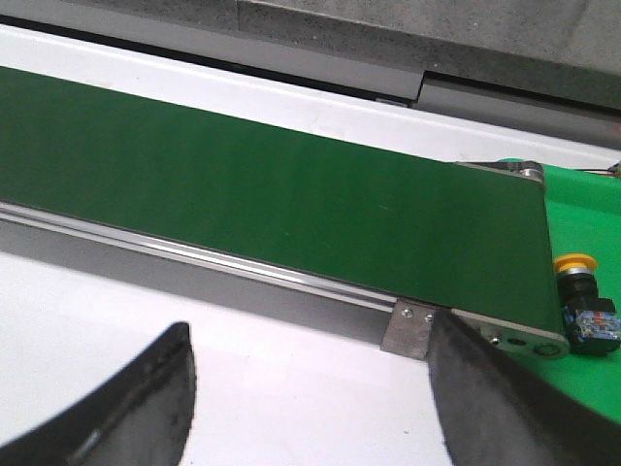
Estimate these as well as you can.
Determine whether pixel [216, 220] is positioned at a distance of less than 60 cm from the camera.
yep
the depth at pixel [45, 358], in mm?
341 mm
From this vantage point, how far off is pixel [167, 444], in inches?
4 in
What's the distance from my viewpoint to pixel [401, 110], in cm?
58 cm
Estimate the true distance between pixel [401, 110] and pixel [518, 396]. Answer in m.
0.54 m
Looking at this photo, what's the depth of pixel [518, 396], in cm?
8 cm
